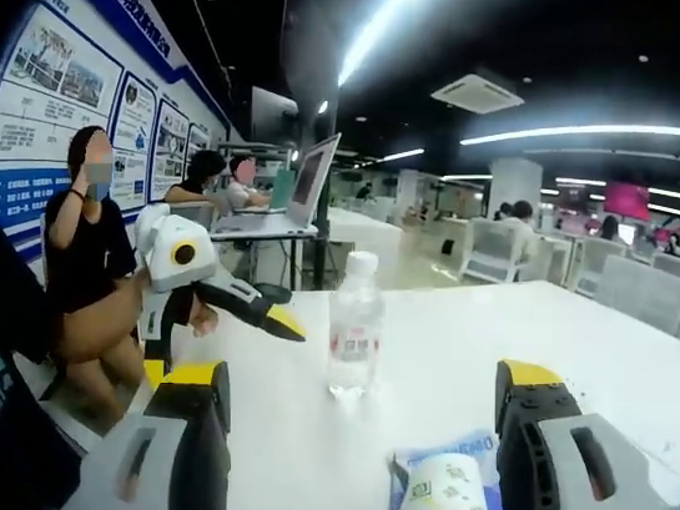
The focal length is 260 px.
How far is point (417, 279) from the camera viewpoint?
9.826 ft

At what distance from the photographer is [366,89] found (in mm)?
3274

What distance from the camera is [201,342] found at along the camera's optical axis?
362 millimetres

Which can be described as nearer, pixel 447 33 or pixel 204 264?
pixel 204 264

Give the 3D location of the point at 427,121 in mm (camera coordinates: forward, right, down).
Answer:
(4016, 1492, -2325)

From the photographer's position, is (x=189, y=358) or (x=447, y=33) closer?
(x=189, y=358)

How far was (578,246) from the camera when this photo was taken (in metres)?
2.261

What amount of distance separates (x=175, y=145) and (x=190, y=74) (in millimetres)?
925

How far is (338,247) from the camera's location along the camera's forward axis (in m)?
2.081

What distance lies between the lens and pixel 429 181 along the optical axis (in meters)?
4.759

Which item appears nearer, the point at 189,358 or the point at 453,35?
the point at 189,358

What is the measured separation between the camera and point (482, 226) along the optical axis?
8.159 feet

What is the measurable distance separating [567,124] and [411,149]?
9.820 ft

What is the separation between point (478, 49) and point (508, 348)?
280.6 centimetres

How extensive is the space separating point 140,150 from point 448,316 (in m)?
2.578

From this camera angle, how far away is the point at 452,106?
10.590ft

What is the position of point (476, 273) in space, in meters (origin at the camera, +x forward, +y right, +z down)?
(2.248, 1.267, 0.183)
